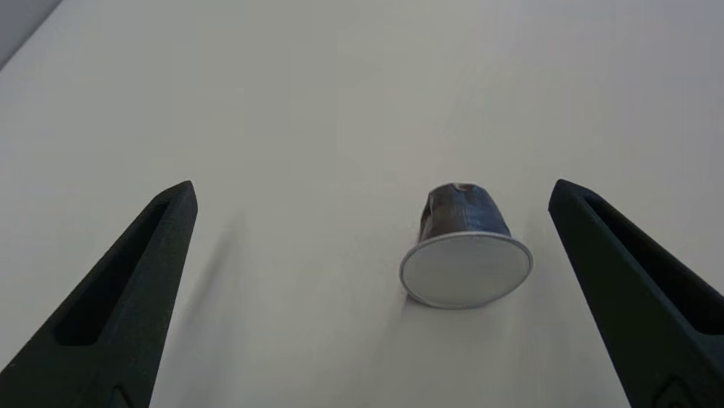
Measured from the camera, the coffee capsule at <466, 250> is 12.3 centimetres away.
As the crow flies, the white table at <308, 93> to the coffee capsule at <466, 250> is 10.7 centimetres.
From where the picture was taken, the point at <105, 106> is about 19.6 centimetres away.
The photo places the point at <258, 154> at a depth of 18.4 centimetres.
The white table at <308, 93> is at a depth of 19.7 centimetres.
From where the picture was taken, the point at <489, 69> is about 20.2 centimetres away.
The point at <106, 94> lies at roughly 19.9 centimetres from the camera.
